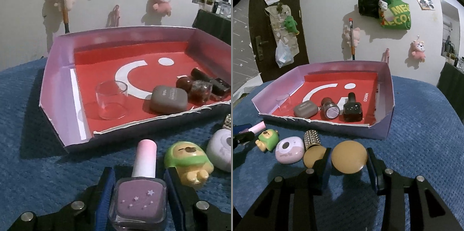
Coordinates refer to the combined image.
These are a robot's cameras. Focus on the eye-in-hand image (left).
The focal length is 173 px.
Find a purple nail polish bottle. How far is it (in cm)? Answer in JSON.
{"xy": [139, 203], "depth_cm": 9.6}
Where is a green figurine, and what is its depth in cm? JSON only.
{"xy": [187, 165], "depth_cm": 13.6}
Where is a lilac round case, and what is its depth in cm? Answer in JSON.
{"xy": [226, 150], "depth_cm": 15.9}
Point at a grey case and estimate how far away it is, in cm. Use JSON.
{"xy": [168, 98], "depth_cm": 21.4}
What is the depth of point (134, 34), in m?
0.313
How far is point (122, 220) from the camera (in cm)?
8.9
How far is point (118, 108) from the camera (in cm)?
20.3
